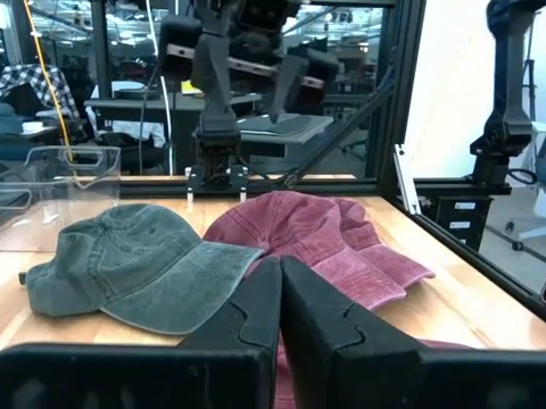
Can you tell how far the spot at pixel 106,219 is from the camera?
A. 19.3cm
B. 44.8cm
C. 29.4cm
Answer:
B
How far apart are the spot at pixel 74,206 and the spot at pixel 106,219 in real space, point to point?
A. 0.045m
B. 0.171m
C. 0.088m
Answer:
C
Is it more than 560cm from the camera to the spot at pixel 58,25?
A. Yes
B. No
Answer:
B
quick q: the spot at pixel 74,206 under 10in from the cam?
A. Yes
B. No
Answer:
B
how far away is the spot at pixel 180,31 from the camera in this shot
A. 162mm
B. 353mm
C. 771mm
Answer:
B
